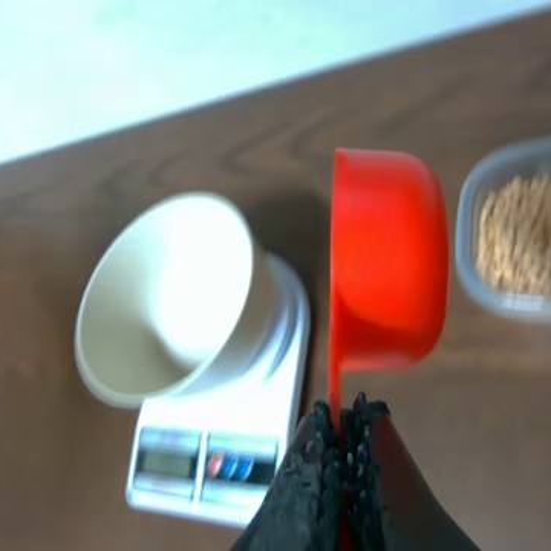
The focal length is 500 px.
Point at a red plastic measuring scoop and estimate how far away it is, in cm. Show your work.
Position in the image: (387, 290)
Edges: (331, 286), (446, 288)
Span in pixels = sqrt((446 - 331)**2 + (288 - 286)**2) = 115 px
Physical span ~ 2.3 cm
Distance from the camera = focal length * physical span / span in pixels = 500 * 2.3 / 115 = 10.0 cm
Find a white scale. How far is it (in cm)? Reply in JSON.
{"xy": [215, 435], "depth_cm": 39.8}
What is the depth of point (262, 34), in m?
0.53
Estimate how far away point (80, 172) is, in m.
0.70
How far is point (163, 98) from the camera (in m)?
0.64
